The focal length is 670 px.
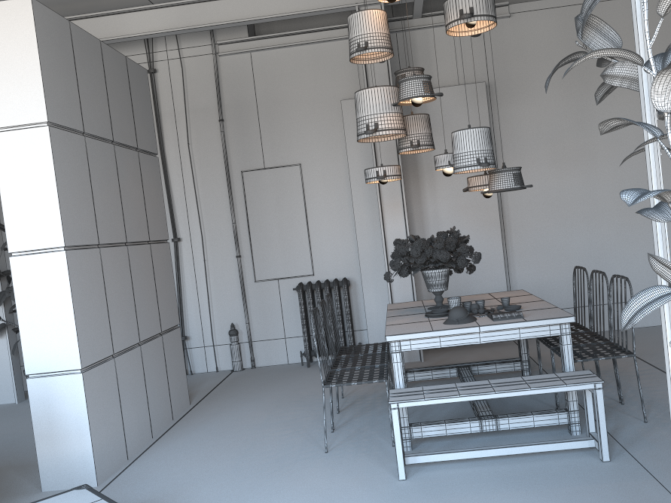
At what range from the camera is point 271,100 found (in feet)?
26.0

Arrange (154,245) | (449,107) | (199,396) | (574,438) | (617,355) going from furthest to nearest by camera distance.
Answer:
(449,107) → (199,396) → (154,245) → (617,355) → (574,438)

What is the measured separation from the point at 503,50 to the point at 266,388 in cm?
463

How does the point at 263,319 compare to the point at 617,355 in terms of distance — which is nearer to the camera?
the point at 617,355

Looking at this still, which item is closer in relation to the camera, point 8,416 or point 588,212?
point 8,416

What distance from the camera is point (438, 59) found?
773 cm

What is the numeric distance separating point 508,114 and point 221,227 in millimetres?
3630

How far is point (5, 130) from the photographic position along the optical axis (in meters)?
4.47

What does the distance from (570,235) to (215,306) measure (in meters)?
4.29

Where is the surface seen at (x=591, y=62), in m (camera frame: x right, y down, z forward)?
(2.93, -2.16, 7.59)

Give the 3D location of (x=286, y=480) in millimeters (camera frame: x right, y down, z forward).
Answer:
(-307, 1434, 4180)

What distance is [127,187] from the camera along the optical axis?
221 inches

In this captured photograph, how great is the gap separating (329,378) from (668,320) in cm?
338

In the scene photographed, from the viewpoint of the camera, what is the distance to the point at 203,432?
18.0ft

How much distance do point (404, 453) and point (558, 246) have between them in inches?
173

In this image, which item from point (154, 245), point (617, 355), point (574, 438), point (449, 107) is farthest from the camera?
point (449, 107)

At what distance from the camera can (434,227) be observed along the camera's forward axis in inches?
301

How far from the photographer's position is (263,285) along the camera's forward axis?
8022mm

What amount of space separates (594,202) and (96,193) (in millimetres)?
5441

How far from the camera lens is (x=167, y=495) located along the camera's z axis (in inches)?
164

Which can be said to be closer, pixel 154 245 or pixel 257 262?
pixel 154 245

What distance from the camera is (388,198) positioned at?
723 cm

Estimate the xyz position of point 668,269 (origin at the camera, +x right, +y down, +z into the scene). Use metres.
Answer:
(0.67, 0.04, 1.33)
